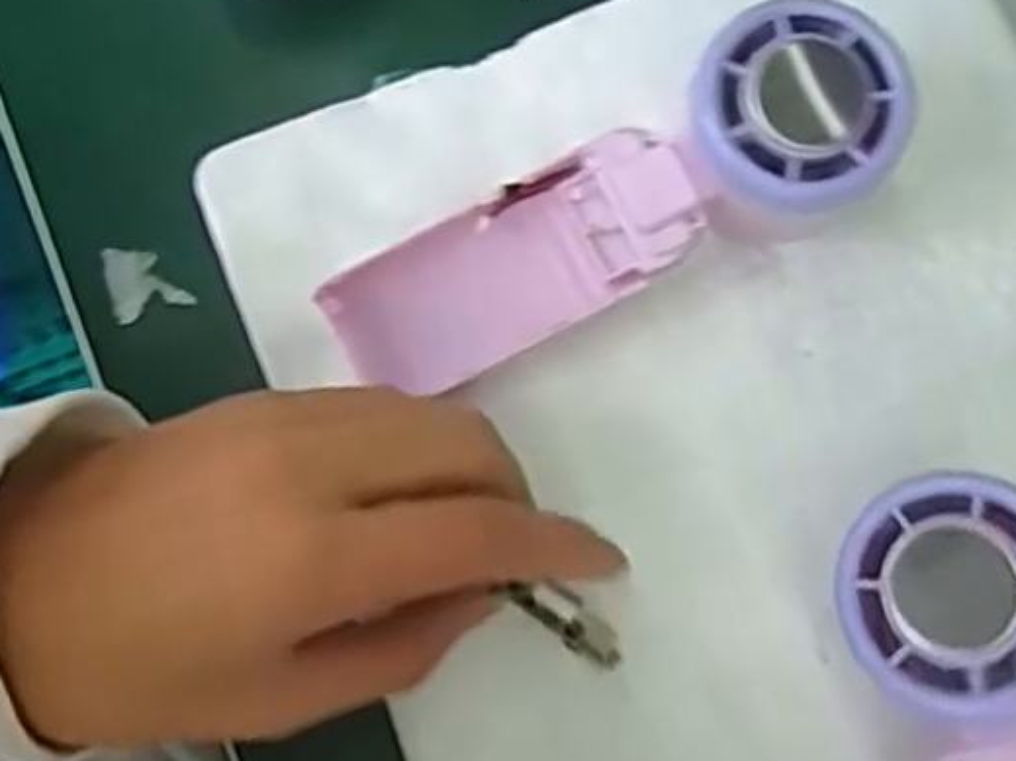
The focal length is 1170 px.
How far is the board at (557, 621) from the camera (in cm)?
30.4
